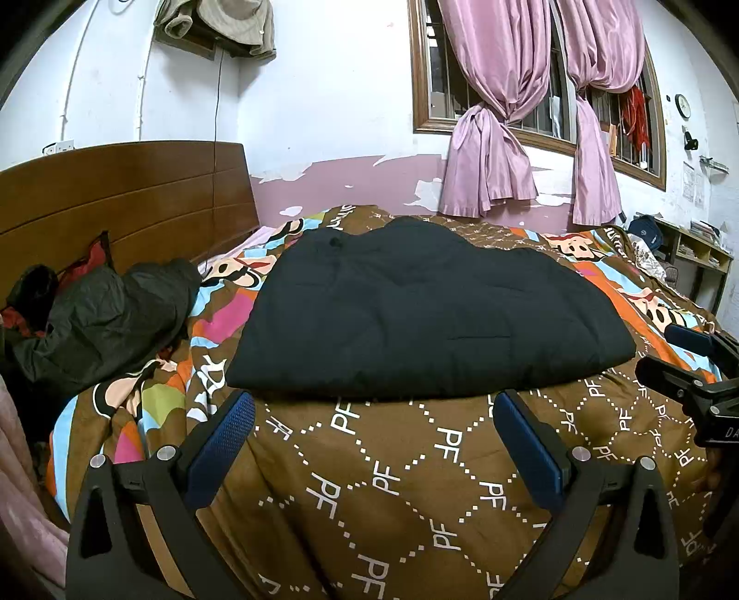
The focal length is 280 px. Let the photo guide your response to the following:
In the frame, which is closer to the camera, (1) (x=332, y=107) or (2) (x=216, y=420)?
(2) (x=216, y=420)

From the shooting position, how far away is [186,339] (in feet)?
1.471

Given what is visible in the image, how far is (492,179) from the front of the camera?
112.1 cm

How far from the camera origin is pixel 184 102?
0.737 m

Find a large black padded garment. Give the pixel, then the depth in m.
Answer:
(415,304), 0.264 m

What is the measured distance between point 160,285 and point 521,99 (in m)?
1.609

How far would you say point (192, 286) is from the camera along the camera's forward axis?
59.1cm

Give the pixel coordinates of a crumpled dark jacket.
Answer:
[106, 318]

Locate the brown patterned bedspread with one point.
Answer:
(415, 484)

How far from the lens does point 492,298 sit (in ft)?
0.887

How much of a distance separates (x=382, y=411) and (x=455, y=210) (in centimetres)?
121.2

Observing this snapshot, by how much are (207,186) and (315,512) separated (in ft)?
3.931

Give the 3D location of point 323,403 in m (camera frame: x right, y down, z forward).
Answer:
(-0.050, 0.096, 0.274)

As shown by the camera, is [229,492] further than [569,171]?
No

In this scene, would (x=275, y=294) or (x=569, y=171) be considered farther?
(x=569, y=171)

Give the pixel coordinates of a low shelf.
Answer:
[697,258]

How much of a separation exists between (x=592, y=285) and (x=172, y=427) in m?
0.620

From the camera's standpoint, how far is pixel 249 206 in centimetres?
129.5

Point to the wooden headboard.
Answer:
[115, 198]

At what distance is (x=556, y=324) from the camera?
266 mm

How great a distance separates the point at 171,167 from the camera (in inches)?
28.19

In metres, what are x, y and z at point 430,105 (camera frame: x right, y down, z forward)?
(0.291, -1.008, 1.108)
